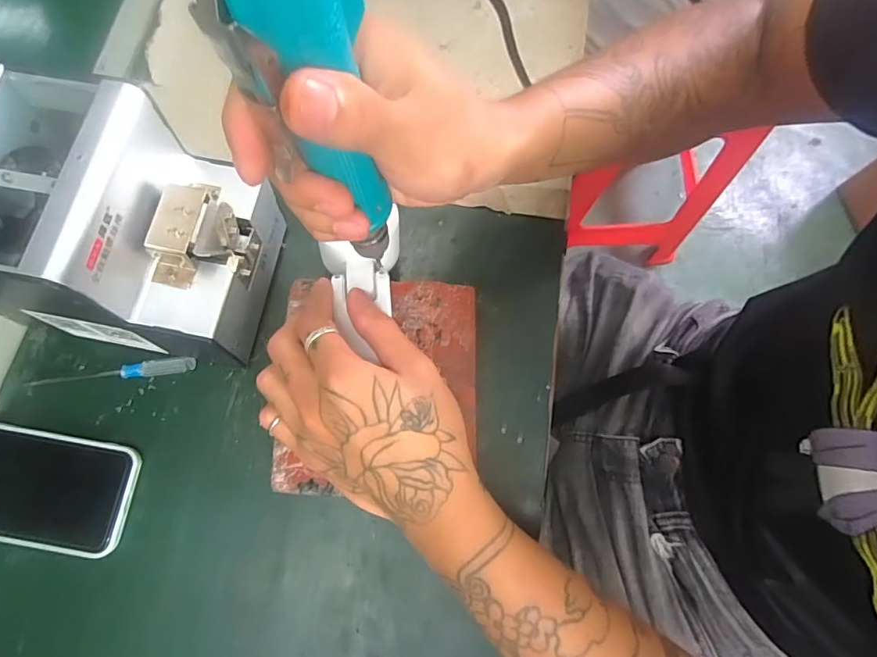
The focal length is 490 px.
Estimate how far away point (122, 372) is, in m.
0.367
